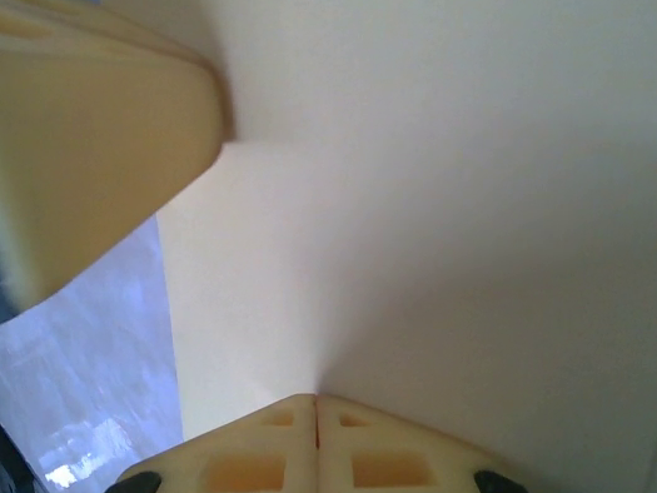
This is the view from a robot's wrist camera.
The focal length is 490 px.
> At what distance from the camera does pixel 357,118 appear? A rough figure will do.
Approx. 0.07 m
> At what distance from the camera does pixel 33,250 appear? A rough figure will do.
Approx. 0.06 m
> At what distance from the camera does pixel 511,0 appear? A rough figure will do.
Approx. 0.05 m
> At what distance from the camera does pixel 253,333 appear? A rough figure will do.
Approx. 0.10 m
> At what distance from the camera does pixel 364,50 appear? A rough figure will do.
Approx. 0.07 m
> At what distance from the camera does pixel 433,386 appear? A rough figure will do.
Approx. 0.07 m
